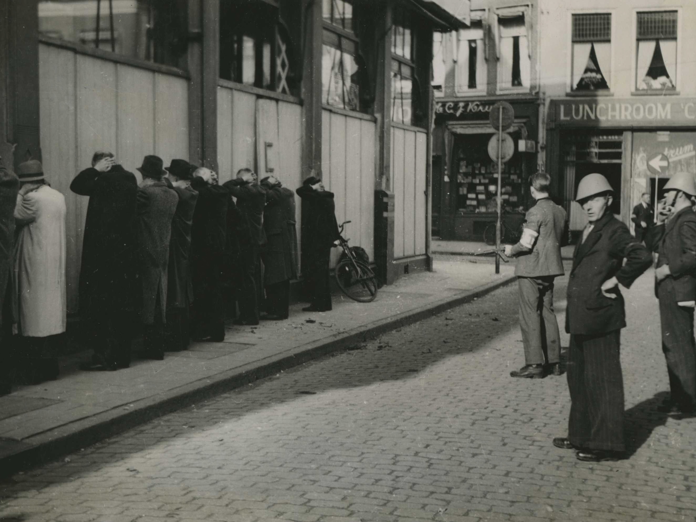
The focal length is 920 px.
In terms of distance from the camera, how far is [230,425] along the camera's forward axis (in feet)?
21.9

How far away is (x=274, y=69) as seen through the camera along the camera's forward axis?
13.3 meters

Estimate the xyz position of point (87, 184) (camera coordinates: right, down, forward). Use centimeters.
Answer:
(-228, -67, 799)

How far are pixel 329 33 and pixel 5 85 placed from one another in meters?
7.78

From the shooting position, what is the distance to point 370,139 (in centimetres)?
1669

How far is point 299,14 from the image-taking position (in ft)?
44.9

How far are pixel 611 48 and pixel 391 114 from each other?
15569mm

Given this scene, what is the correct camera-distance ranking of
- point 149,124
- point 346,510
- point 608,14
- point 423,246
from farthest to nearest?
point 608,14
point 423,246
point 149,124
point 346,510

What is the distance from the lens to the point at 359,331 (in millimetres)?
10941

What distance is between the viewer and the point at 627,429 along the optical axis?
21.8 ft

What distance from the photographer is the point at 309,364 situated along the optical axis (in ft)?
30.9

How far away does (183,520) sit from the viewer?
14.9ft

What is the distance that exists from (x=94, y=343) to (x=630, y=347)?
5921 millimetres

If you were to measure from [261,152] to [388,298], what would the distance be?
3317 millimetres

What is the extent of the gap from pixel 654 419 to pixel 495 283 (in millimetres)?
10441

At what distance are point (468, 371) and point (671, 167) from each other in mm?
22968

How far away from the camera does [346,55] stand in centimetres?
1574

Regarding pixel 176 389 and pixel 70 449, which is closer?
pixel 70 449

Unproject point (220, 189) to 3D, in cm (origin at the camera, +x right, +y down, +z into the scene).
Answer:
(-136, -76, 972)

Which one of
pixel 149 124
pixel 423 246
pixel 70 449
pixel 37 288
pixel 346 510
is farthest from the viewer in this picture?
pixel 423 246

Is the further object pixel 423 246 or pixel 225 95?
pixel 423 246

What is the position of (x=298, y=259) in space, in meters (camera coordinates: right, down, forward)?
(-0.75, -0.02, 13.83)

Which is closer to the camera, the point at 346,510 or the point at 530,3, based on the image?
the point at 346,510
